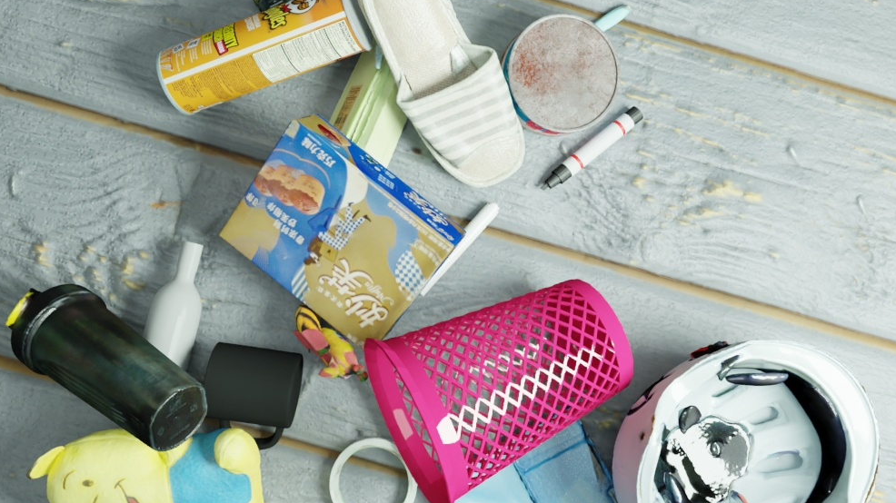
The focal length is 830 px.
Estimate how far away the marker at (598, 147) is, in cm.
94.9
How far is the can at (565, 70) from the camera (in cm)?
93.1
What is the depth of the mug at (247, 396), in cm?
87.1
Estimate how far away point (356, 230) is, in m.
0.832
